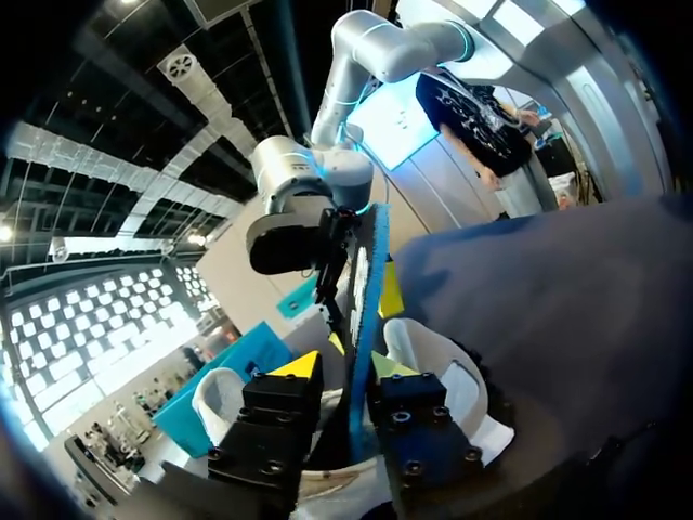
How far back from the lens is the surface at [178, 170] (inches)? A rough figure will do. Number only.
156
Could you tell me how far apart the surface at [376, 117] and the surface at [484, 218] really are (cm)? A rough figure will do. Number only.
162
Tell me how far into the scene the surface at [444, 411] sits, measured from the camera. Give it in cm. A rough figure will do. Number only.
6
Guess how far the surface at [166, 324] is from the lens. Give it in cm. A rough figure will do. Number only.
508
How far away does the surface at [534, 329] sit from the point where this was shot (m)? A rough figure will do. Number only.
0.16
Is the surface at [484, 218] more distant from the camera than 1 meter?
yep
